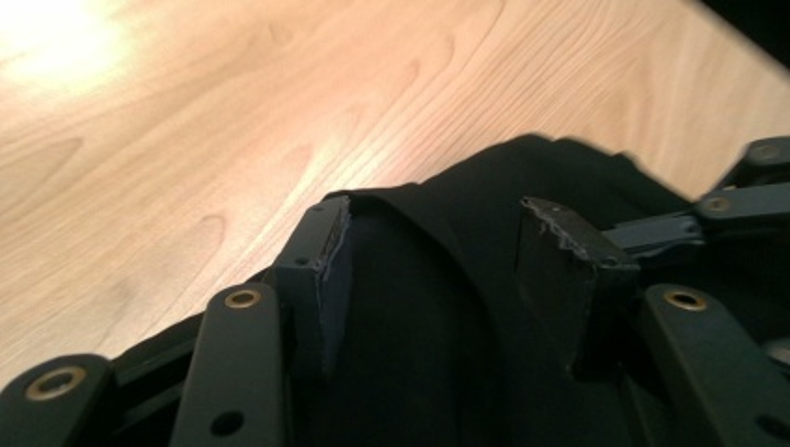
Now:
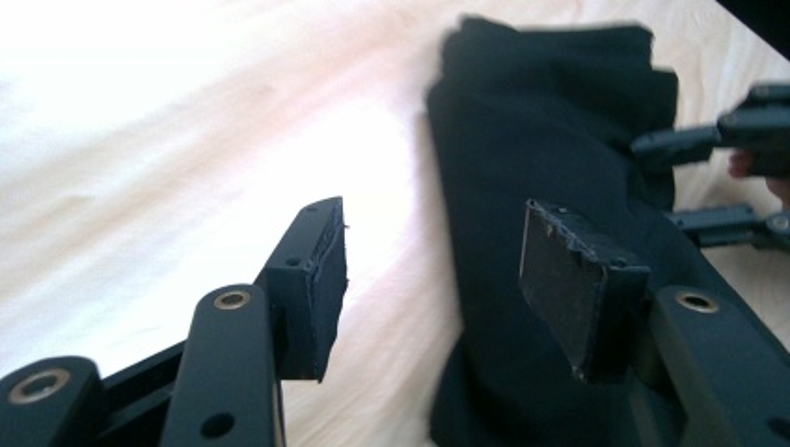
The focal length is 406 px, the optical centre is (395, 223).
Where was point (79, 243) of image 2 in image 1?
out of view
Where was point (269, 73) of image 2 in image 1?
[78, 119]
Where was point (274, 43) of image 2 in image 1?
[91, 78]
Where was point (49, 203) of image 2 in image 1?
out of view
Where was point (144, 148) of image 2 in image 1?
out of view
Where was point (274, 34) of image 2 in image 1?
[92, 65]
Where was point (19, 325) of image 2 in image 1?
out of view
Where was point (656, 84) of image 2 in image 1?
moved
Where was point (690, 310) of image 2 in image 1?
on the gripper
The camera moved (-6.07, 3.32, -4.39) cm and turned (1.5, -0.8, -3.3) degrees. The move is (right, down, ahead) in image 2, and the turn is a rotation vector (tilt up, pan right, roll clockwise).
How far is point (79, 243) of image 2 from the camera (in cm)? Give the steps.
In image 1: out of view, so can't triangulate
Estimated depth ≈ 16.0 cm
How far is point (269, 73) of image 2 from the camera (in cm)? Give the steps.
In image 1: (78, 119)
Lens distortion: small
Corrected for the turn = (78, 119) rotated by (-1.5, 0.8, 3.3) degrees = (95, 114)
Disparity in x = 95 - 269 = -174 px
Pixels from centre = 95 - 395 = -300 px
Depth = (focal length * move right - pixels from centre * move ahead) / disparity = (406 * (-6.07) - (-300) * (-4.39)) / (-174) = (-2464.42 - 1317) / (-174) = -3781.42 / (-174) = 21.7 cm
